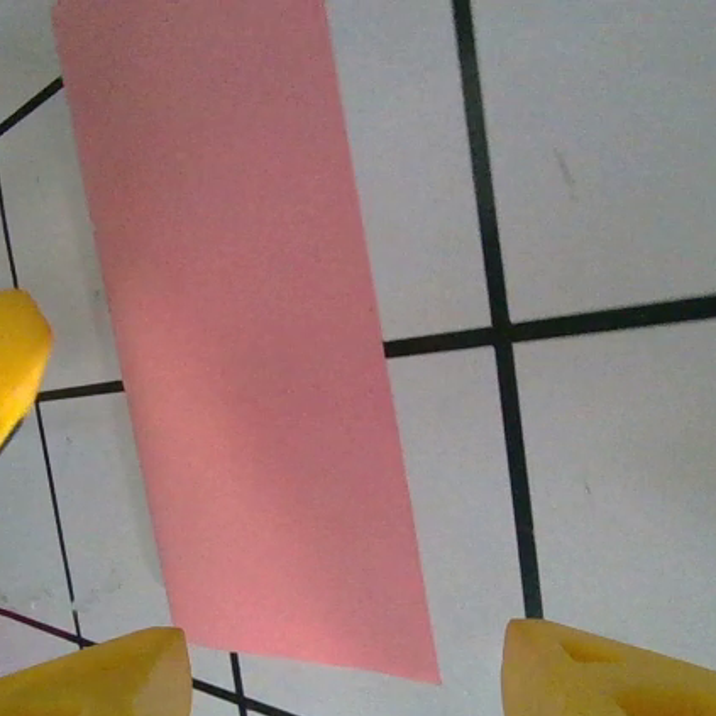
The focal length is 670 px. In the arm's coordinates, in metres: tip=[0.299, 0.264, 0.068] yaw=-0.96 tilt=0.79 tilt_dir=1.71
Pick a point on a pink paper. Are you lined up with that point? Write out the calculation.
Pink paper: pixel (205, 105)
Spot straight below the gripper: (524, 554)
Gap right in the picture ~ -0.086 m
Gap up in the picture ~ 0.103 m
Picture right, in the arm's axes = (cos(yaw), sin(yaw)) = (cos(-0.96), sin(-0.96)) = (0.574, -0.819)
Picture up, in the arm's axes = (-sin(yaw), cos(yaw)) = (0.819, 0.574)
Move = gap right * picture right + gap up * picture up = -0.086 * (0.574, -0.819) + 0.103 * (0.819, 0.574) = (0.035, 0.130) m
New position = tip + move = (0.299, 0.264) + (0.035, 0.130) = (0.334, 0.394) m
Length of the move = sqrt(0.035**2 + 0.130**2) = 0.135 m
Lined up (within 0.02 m)? 0.135 >= 0.02, so no
